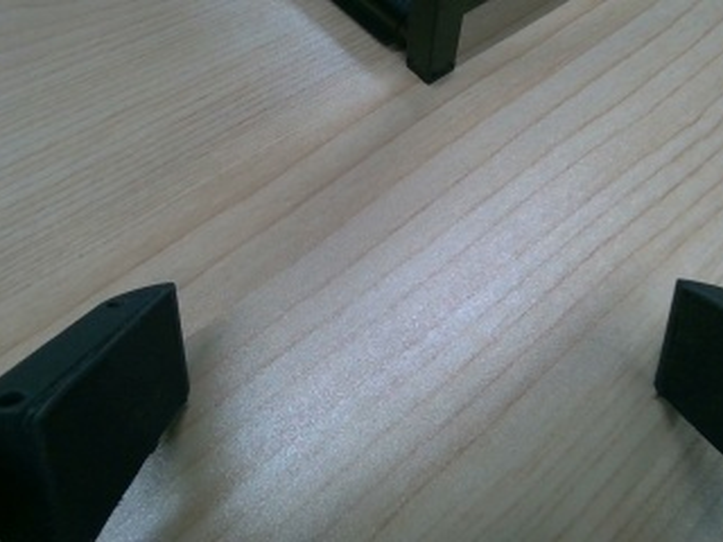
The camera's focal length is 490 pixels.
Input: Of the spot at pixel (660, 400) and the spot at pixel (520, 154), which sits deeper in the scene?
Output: the spot at pixel (520, 154)
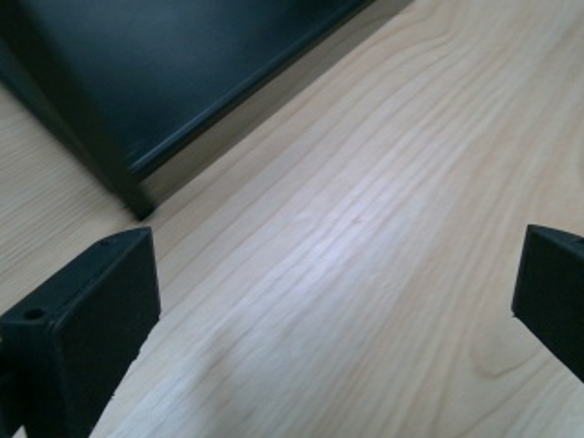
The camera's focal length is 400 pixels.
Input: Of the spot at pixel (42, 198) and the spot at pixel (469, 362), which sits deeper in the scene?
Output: the spot at pixel (42, 198)
